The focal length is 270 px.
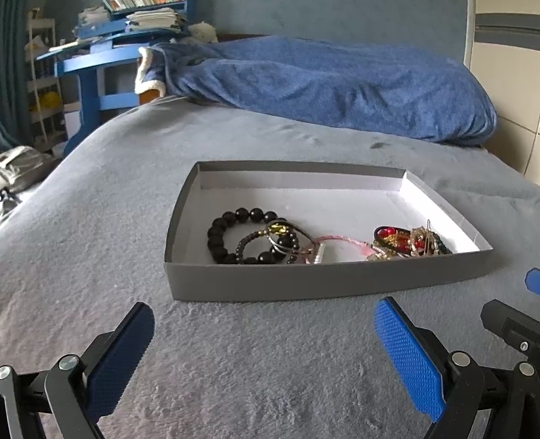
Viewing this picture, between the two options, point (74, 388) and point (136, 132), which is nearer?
point (74, 388)

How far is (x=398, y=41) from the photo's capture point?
4.496 feet

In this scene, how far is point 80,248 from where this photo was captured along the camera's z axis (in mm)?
207

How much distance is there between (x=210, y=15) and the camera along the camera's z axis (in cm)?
130.7

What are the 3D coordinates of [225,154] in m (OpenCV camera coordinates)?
(-0.075, -0.110, 0.449)

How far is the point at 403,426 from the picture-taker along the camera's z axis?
0.106 meters

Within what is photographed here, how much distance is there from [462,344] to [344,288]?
10.7 centimetres

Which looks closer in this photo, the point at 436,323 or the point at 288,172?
the point at 436,323

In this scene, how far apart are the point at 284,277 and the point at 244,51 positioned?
1.150 m

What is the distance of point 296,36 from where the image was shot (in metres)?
1.394

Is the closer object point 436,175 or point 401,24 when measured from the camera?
point 436,175

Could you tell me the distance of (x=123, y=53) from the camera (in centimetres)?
101.9

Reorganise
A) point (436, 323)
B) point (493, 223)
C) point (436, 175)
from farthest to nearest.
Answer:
1. point (436, 175)
2. point (493, 223)
3. point (436, 323)

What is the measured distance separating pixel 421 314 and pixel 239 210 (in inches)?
7.49

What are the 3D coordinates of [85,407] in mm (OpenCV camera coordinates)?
(-49, 50, 48)

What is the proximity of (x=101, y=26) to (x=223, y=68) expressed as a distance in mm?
1112

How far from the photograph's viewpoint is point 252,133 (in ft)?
1.893

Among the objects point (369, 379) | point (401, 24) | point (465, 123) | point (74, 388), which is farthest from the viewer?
point (401, 24)

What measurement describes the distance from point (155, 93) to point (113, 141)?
487 mm

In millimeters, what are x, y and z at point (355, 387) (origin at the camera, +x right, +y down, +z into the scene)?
(50, 97, 132)

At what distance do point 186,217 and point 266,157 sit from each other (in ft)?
0.787

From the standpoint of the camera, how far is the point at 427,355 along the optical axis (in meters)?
0.067

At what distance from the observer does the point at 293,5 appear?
4.211 ft
